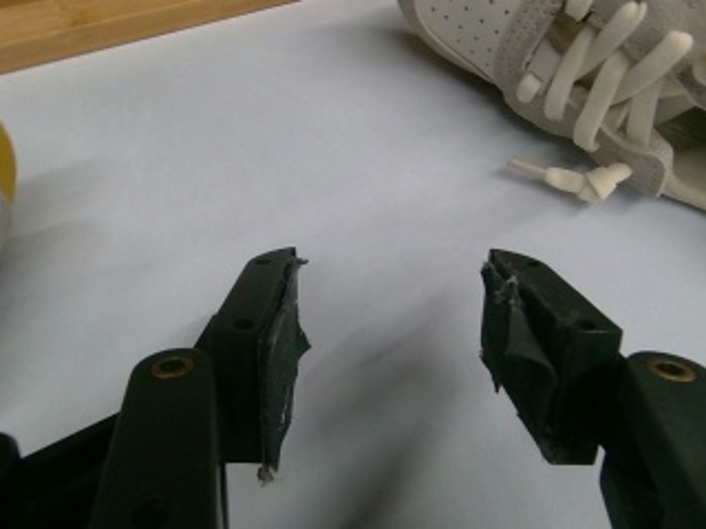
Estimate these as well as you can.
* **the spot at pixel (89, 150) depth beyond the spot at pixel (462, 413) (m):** 0.03
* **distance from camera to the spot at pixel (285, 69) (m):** 0.18
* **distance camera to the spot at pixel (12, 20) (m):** 0.16
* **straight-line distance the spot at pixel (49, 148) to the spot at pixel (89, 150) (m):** 0.01
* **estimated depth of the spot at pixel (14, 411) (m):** 0.10
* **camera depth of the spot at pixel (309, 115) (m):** 0.16
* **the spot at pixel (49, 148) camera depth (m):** 0.14
